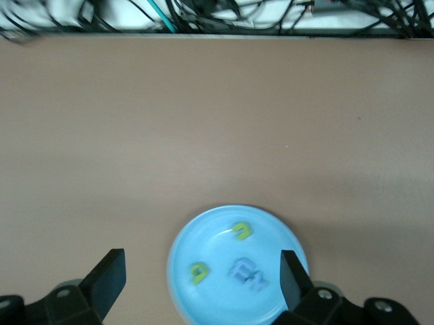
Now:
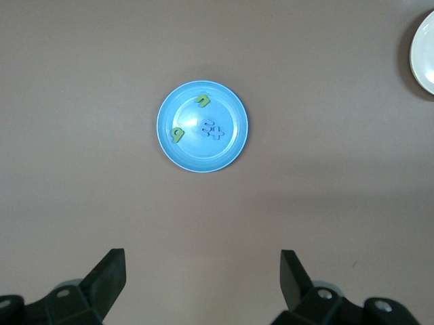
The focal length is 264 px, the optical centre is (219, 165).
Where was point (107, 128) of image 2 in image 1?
[106, 243]
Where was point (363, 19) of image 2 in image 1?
out of view
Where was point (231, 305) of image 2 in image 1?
out of view
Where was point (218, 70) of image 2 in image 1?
[272, 189]
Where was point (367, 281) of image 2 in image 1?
out of view
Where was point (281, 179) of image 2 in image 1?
out of view
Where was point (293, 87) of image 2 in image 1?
[390, 231]
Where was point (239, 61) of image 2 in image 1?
[305, 180]
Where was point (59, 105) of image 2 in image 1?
[54, 203]
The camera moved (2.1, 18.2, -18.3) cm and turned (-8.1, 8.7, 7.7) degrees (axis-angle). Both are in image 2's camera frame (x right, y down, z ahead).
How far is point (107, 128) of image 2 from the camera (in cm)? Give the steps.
In image 1: (106, 243)
Lens distortion: small
Corrected for the turn = (106, 243) rotated by (8.1, -8.7, -7.7) degrees = (70, 226)
Disparity in y = 226 - 128 = 98 px
Pixels from centre = 226 - 165 = 61 px
Depth = (focal length * move down - pixels from centre * move ahead) / disparity = (264 * 18.2 - 61 * (-18.3)) / 98 = (4804.8 - (-1116.3)) / 98 = 5921.1 / 98 = 60.4 cm
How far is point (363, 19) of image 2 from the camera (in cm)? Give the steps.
In image 1: out of view, so can't triangulate
Depth by eye ≈ 56.3 cm
